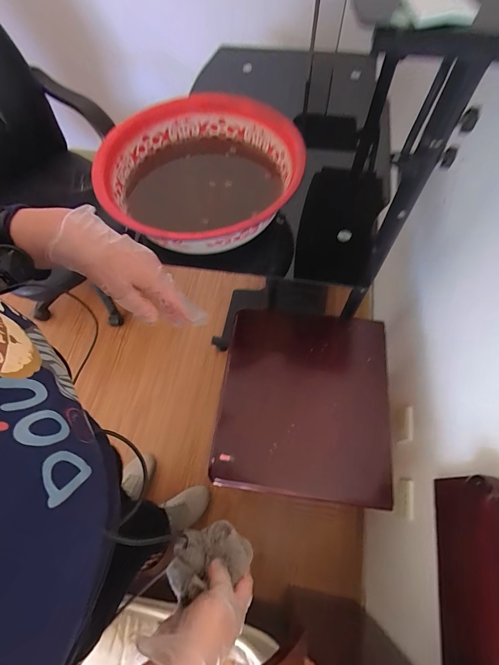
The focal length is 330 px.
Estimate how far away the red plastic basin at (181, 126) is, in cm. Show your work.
Endpoints: (91, 174), (303, 174)
Real span ≈ 41.7 cm
Apparent span = 303 − 91 = 212 px
Depth = focal length × real span / apparent span = 330 × 41.7 / 212 = 64.9 cm
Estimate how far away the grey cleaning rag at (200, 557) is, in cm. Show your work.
Endpoints: (166, 577), (250, 543)
Real span ≈ 11.1 cm
Apparent span = √((250 − 166)² + (577 − 543)²) = 91 px
Depth = focal length × real span / apparent span = 330 × 11.1 / 91 = 40.3 cm
